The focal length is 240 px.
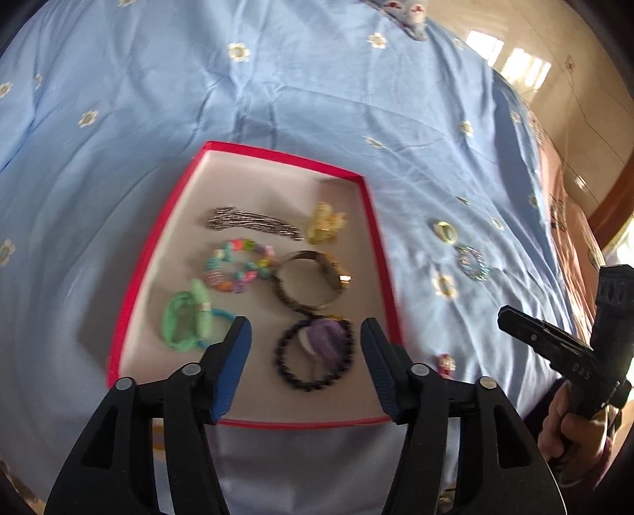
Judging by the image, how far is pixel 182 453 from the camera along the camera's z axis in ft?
0.13

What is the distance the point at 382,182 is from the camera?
0.34m

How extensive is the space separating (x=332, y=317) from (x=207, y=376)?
14.0 cm

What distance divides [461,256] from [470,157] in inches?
15.50

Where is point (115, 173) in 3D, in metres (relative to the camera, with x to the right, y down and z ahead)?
(-0.252, -0.115, 0.236)

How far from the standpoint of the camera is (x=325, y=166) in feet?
0.98

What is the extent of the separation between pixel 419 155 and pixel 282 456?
0.55 metres

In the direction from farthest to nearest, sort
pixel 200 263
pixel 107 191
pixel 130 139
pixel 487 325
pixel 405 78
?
pixel 405 78, pixel 130 139, pixel 487 325, pixel 107 191, pixel 200 263

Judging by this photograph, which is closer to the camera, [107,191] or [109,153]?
[107,191]

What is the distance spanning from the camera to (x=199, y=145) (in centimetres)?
31.5

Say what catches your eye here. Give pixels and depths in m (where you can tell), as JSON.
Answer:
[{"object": "green hair tie", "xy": [184, 321]}, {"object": "dark bead bracelet", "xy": [313, 357]}, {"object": "pastel bead bracelet", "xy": [237, 269]}, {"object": "red tray", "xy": [136, 277], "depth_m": 0.147}, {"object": "purple scrunchie", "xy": [322, 337], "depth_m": 0.178}, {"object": "watch", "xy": [313, 283], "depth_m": 0.219}]

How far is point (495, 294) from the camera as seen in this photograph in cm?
28.1

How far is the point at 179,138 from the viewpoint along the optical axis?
1.038ft

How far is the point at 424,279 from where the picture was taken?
10.33 inches

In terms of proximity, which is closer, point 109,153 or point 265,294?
point 265,294

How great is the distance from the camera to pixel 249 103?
0.38 m

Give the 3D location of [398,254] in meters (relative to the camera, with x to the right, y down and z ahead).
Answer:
(0.110, -0.007, 0.275)

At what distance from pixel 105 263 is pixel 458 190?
593 mm
